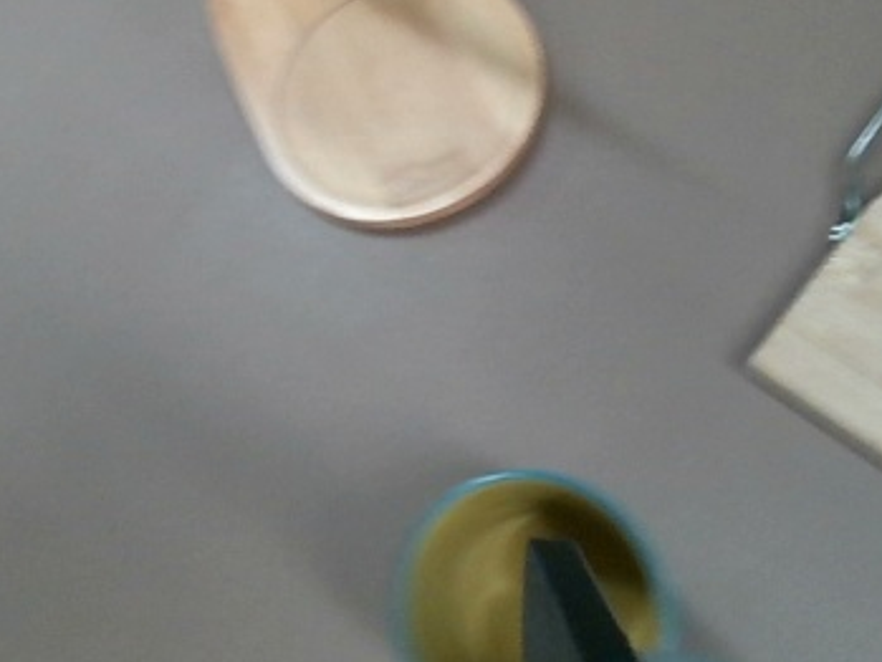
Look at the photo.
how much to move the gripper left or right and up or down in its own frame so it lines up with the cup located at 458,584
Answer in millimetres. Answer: 58 millimetres right, then 68 millimetres down
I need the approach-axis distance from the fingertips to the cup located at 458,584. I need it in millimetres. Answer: 152 millimetres
